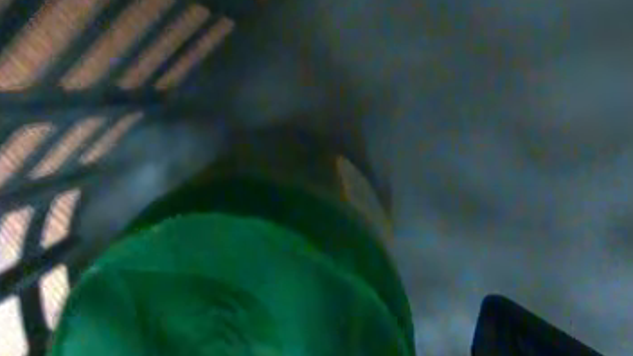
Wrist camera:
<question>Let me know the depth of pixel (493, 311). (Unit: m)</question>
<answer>0.098 m</answer>
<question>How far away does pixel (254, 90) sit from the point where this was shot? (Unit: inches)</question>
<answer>6.8 in</answer>
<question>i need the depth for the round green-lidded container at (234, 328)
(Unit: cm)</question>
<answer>10.0 cm</answer>
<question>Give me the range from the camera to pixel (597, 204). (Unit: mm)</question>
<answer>178 mm</answer>
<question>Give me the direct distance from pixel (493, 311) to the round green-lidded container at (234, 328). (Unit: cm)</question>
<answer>4.1 cm</answer>
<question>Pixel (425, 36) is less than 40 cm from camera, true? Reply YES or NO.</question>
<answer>YES</answer>
